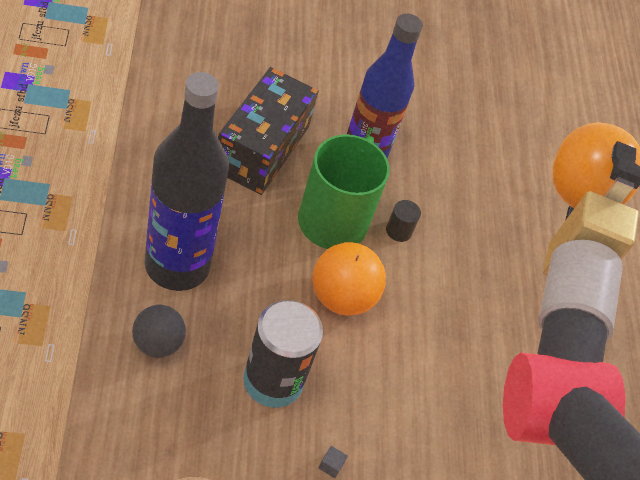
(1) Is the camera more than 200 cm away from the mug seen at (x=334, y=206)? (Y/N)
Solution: N
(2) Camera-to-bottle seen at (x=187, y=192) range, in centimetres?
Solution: 103.6 cm
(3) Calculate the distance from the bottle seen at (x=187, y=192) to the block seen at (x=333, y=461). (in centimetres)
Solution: 31.4 cm
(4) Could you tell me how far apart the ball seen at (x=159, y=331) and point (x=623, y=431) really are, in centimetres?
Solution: 53.3 cm
